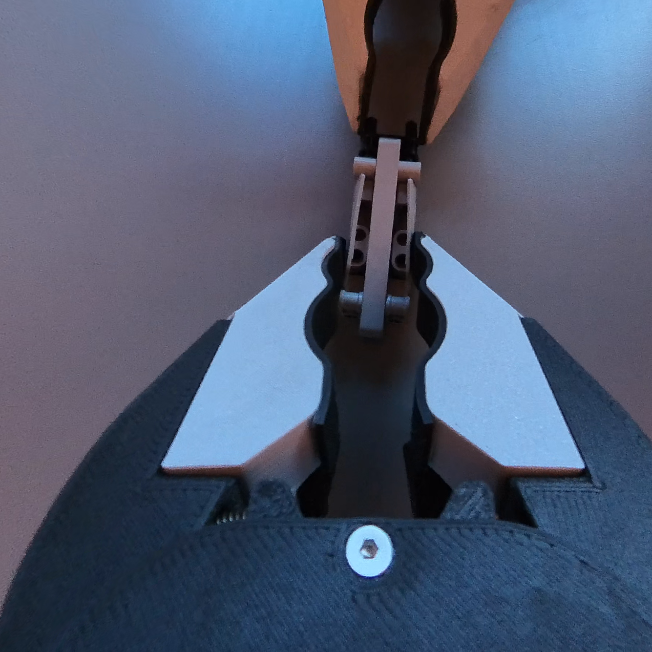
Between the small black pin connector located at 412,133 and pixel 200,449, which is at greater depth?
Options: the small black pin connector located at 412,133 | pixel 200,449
the small black pin connector located at 412,133

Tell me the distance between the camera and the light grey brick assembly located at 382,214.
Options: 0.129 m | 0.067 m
0.129 m

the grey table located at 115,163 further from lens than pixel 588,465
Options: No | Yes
Yes

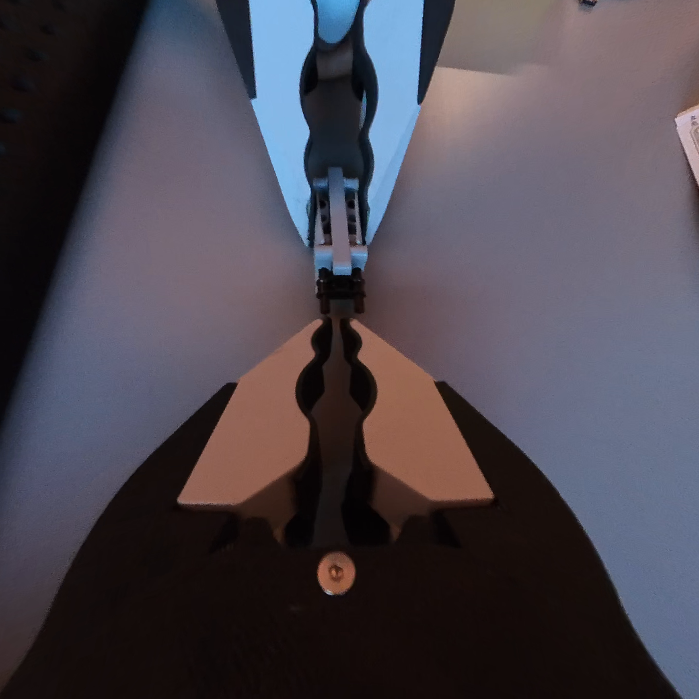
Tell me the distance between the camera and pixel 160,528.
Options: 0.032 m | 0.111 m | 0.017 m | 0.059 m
0.059 m

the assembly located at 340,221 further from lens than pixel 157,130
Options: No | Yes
No

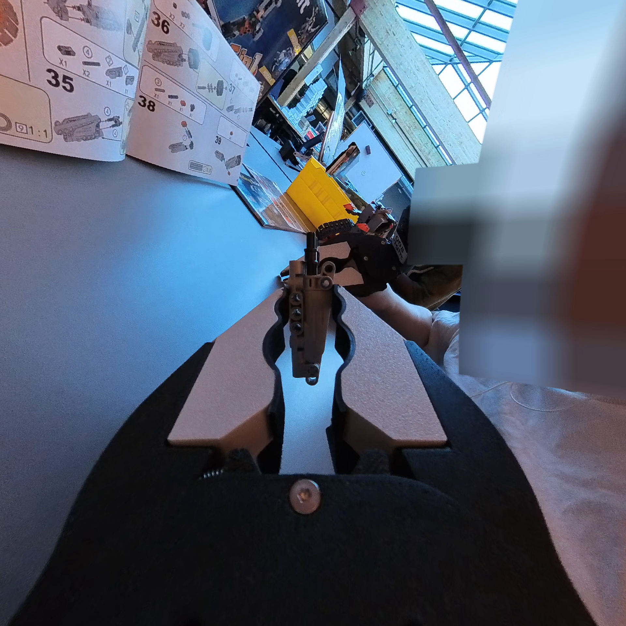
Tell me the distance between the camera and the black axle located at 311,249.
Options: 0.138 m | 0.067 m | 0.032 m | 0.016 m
0.138 m

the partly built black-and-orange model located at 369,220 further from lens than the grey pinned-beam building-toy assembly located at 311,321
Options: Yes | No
Yes

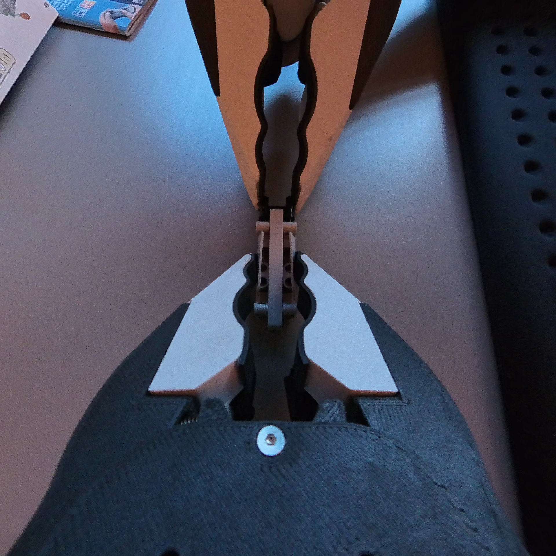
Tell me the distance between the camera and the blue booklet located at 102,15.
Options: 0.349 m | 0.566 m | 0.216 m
0.216 m

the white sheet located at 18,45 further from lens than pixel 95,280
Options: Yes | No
Yes

